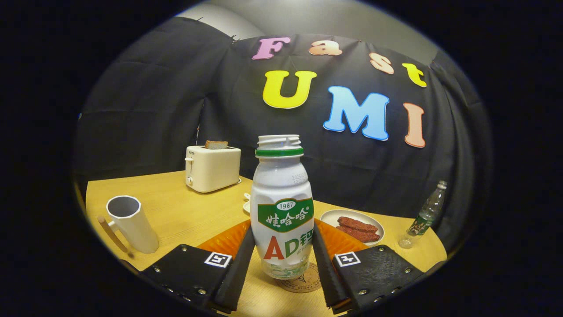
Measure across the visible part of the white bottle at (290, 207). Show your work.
True span ≈ 5.0 cm
Edge pixels: (250, 207), (313, 207)
Span in pixels = 313 - 250 = 63 px
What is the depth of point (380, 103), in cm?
58.6
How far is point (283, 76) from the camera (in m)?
0.79
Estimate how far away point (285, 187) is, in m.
0.10
